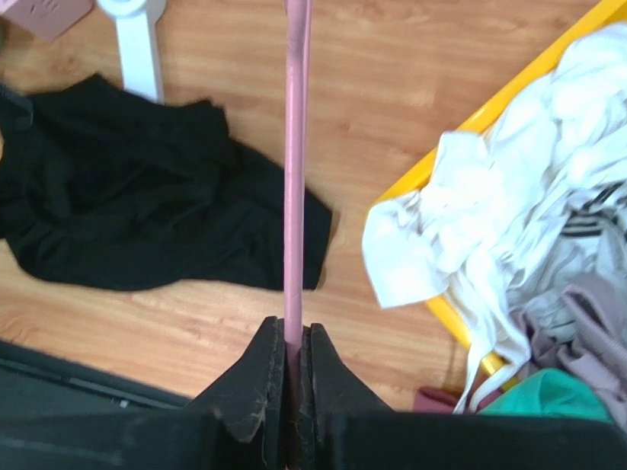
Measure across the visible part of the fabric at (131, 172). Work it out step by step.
True size ≈ 16.9 cm
Opposite edges: (116, 289), (141, 98)
Size in the image = sqrt((141 - 116)^2 + (289 - 98)^2) = 193 px
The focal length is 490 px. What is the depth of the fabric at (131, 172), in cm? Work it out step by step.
Depth = focal length * true size / size in the image = 490 * 16.9 / 193 = 42.9 cm
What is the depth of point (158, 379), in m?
0.45
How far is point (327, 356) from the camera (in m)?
0.11
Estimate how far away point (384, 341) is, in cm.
40.6
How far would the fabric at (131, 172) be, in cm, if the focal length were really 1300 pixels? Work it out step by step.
Depth = focal length * true size / size in the image = 1300 * 16.9 / 193 = 113.8 cm
